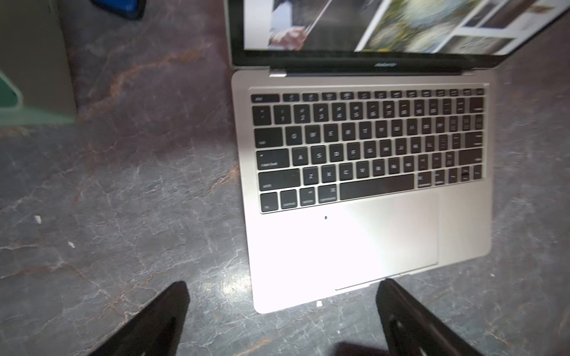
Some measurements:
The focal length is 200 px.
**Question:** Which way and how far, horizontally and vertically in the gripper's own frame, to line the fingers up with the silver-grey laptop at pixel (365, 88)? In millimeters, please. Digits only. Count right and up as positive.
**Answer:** [+83, +72]

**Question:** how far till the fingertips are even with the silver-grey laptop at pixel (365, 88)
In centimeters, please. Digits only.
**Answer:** 15.5

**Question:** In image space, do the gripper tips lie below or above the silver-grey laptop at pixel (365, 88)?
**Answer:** below

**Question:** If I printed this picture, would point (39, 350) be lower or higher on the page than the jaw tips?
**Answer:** lower

